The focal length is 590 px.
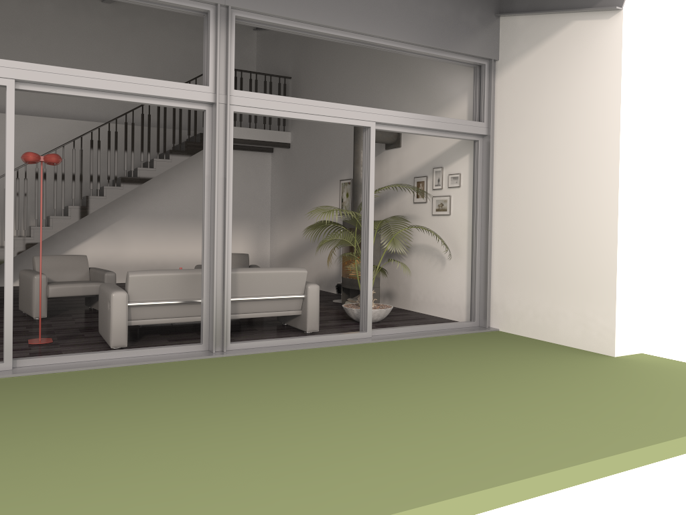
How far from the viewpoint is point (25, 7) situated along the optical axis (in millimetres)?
11288

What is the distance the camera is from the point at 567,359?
5315 millimetres

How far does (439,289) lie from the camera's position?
7.67 meters

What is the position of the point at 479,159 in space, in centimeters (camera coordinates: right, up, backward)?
(157, 86, -682)

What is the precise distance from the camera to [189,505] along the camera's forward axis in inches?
95.8

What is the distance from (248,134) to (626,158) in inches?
295

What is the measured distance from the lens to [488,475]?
278 centimetres

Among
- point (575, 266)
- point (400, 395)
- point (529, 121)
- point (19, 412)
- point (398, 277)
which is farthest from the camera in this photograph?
point (398, 277)

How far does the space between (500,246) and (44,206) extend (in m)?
7.35

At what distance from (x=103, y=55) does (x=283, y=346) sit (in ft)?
29.5

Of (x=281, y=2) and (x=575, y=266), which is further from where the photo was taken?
(x=575, y=266)

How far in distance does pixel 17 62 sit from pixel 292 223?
7.46m

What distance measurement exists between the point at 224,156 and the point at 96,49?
8253 millimetres

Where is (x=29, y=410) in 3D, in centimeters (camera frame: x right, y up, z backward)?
(-192, -107, -363)

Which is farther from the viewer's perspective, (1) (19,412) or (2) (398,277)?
(2) (398,277)

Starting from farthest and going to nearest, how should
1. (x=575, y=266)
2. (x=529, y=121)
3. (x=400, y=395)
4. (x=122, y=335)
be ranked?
1. (x=529, y=121)
2. (x=575, y=266)
3. (x=122, y=335)
4. (x=400, y=395)

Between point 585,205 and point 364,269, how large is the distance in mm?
2239

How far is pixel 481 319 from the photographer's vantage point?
6.85 meters

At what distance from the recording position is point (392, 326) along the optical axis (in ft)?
22.5

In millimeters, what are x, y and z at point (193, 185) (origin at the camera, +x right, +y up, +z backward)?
(-3003, 984, -11908)

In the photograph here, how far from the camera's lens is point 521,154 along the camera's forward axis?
645 centimetres

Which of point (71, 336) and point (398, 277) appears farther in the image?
point (398, 277)

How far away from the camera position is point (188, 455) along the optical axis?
9.71ft
